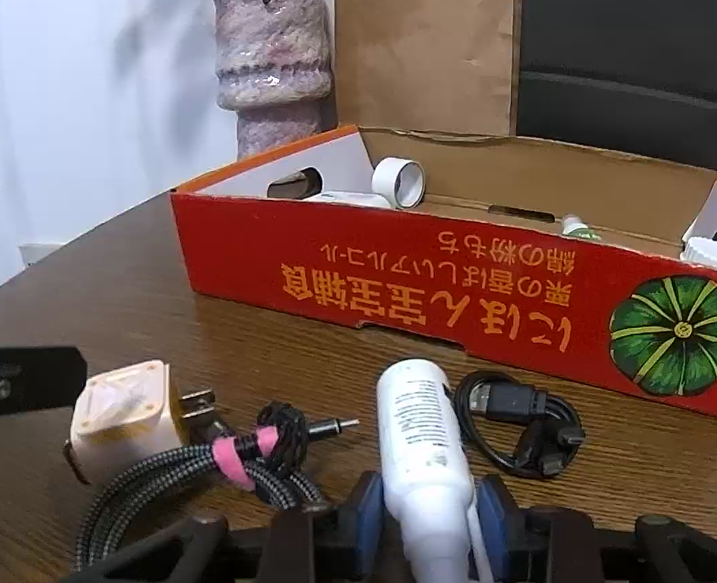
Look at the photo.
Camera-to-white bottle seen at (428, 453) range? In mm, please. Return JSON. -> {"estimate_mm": 135}
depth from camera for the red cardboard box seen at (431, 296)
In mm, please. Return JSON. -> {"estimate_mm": 235}
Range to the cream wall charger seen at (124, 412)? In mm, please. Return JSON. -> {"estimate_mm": 172}
